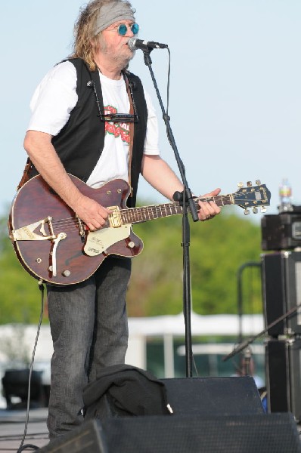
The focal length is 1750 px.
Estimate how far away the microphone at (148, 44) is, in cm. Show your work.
Edges: (129, 41), (167, 48)
Physical size across the view ≈ 19.2 cm
Size in the image = sqrt((167 - 129)^2 + (48 - 41)^2) = 39 px
Distance = focal length * physical size / size in the image = 1750 * 19.2 / 39 = 861.5 cm
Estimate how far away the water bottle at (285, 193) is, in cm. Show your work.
Edges: (285, 179), (285, 211)
Physical size across the view ≈ 25.4 cm
Size in the image = 211 - 179 = 32 px
Distance = focal length * physical size / size in the image = 1750 * 25.4 / 32 = 1389.1 cm
